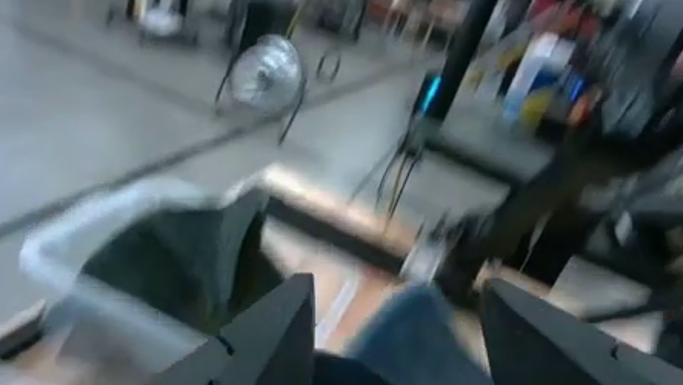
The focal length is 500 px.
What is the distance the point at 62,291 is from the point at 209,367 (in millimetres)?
452

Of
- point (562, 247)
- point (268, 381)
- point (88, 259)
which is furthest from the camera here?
point (562, 247)

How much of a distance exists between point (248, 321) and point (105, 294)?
17.13 inches

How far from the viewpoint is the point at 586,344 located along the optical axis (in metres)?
0.072

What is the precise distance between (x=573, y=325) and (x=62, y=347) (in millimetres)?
515

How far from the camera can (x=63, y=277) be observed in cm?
45.8

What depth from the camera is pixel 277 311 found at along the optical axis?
3.32 inches

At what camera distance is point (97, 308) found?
44.4 centimetres

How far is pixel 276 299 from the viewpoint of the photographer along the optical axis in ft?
0.296

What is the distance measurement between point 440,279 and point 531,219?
0.211 meters

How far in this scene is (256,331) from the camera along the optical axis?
0.076 metres

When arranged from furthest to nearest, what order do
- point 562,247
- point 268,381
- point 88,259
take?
point 562,247 → point 88,259 → point 268,381

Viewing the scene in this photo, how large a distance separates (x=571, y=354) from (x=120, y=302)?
1.500 ft

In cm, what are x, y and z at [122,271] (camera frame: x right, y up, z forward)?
(-22.4, -8.1, 51.3)

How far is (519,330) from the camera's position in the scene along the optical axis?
0.084 metres

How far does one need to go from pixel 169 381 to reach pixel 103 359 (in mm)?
466

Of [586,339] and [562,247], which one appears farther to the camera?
[562,247]

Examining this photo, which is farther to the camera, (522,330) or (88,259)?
(88,259)

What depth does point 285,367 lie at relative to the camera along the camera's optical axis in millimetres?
77

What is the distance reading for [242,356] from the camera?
68mm

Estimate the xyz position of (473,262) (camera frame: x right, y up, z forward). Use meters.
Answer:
(0.190, -0.101, 0.710)

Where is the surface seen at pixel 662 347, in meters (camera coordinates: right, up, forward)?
(0.197, -0.095, 0.293)
